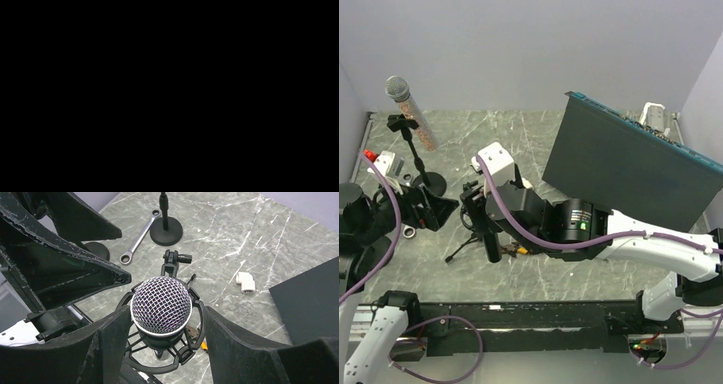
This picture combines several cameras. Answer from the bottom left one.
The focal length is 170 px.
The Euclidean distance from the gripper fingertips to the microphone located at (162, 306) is 20 mm.
